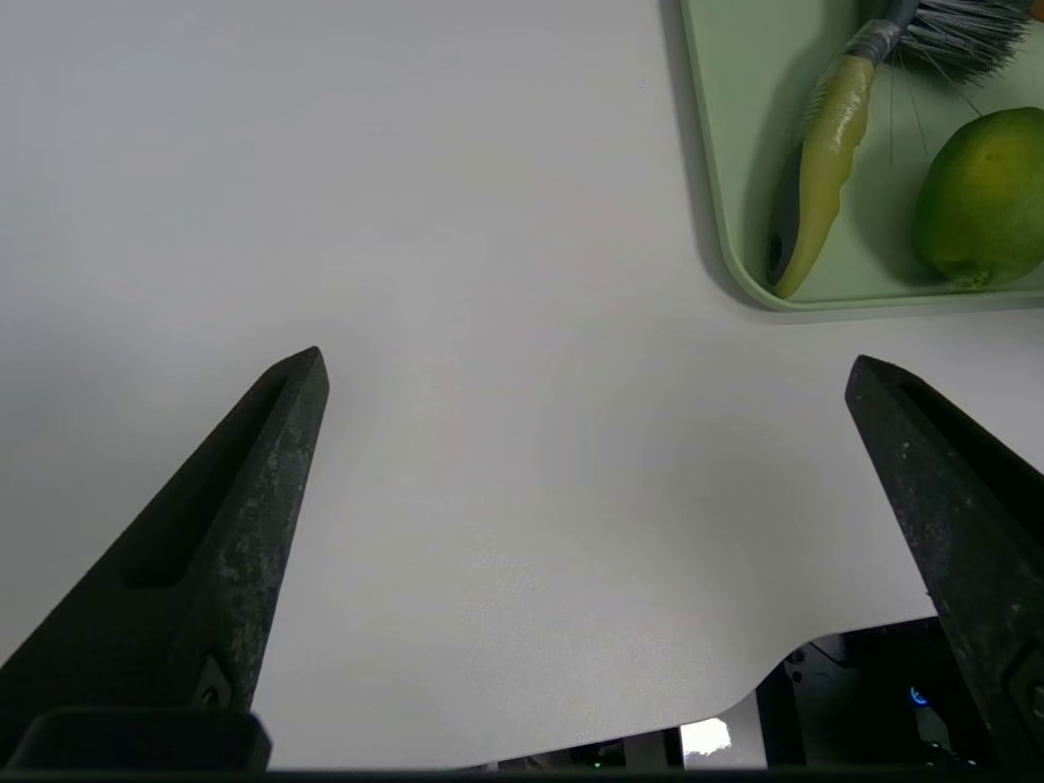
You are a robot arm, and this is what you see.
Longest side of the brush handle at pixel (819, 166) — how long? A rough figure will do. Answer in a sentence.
Judging from the image, the brush handle at pixel (819, 166) is about 12 cm long.
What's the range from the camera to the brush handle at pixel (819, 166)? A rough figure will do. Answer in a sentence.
Seen from the camera, the brush handle at pixel (819, 166) lies at a depth of 31 cm.
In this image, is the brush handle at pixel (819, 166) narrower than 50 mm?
yes
